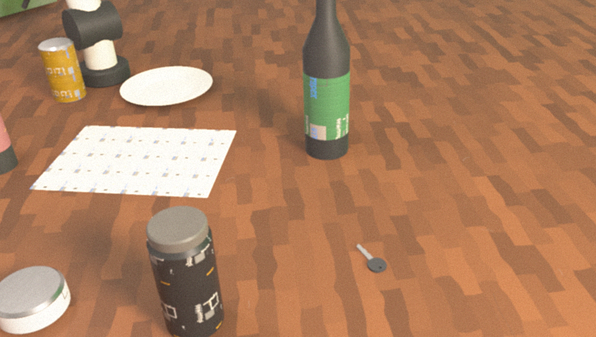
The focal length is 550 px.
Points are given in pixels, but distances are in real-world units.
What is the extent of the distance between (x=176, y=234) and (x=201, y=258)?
0.121ft

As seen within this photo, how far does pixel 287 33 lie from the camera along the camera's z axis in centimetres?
146.0

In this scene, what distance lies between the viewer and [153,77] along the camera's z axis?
1228mm

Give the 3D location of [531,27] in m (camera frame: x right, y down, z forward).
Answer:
(0.613, -0.370, 1.442)

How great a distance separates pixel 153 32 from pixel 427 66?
74.7 cm

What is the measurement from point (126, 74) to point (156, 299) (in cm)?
69.7

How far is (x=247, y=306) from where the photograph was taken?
2.205 ft

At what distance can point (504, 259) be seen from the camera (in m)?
0.724

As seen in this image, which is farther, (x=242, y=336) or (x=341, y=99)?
(x=341, y=99)

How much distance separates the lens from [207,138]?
101.4 cm

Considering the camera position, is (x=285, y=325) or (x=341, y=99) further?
(x=341, y=99)

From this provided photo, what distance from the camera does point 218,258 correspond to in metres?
0.744

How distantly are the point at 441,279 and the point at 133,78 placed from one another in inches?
32.31

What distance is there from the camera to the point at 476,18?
1.513 metres

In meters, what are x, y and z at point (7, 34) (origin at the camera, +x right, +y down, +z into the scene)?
(-0.803, -0.370, 1.527)

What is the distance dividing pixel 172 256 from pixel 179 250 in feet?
0.037

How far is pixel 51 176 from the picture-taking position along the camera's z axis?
0.924 metres

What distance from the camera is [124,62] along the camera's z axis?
1.242m

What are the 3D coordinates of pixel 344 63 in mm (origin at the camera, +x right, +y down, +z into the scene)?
(72, -163, 854)

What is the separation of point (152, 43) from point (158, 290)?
0.981m
